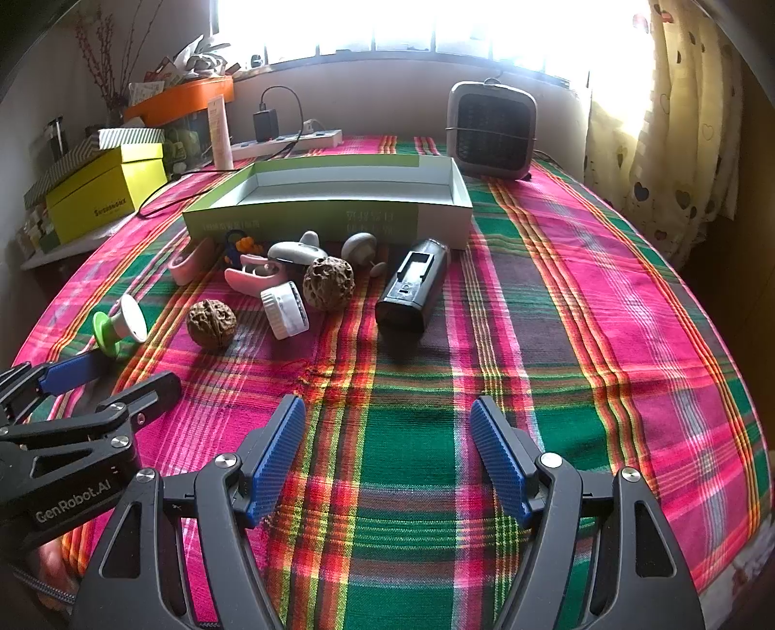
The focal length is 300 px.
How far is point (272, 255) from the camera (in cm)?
16.8
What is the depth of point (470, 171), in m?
0.352
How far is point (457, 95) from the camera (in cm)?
28.8
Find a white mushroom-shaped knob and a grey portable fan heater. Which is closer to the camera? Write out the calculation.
White mushroom-shaped knob: at (359, 250), depth ≈ 18.2 cm
Grey portable fan heater: at (490, 119), depth ≈ 29.2 cm
Depths: 18.2 < 29.2
Answer: white mushroom-shaped knob
